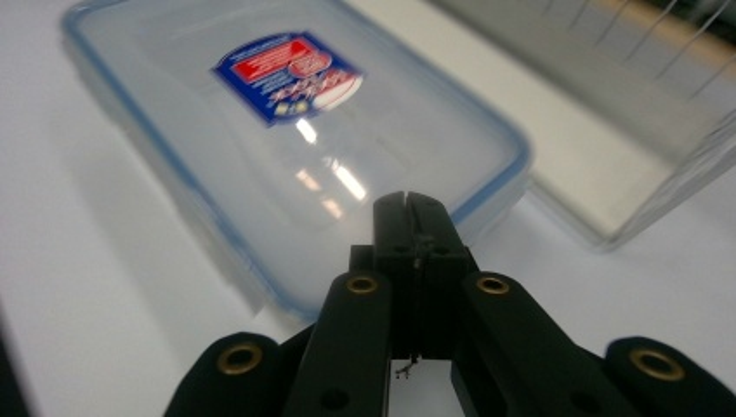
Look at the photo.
How far back from the lens is the spot at (582,139)?
Answer: About 24.2 centimeters
What depth would a depth sensor at the camera report for the spot at (375,35)?
Answer: About 18.4 centimeters
Find the distance between the spot at (295,178) and the camera.
Answer: About 13.2 centimeters
How distant is the spot at (473,59) from the spot at (290,228)?
Answer: About 21.8 centimeters
Any idea how far the spot at (295,178) is from the spot at (375,35)?
Answer: About 9.5 centimeters
